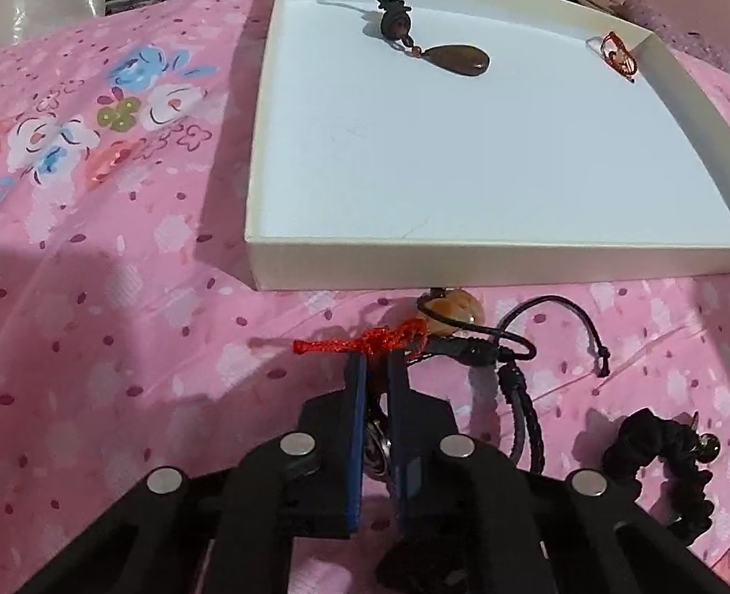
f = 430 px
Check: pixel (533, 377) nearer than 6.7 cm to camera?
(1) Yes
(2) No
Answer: 2
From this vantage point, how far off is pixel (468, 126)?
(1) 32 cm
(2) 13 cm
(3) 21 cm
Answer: 3
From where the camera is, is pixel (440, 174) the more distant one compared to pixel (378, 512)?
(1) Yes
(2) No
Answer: 1
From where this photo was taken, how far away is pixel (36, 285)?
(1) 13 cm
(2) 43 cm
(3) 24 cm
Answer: 1
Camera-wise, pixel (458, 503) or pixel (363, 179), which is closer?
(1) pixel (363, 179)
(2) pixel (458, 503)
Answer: 2
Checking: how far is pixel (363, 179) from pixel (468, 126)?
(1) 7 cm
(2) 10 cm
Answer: 1
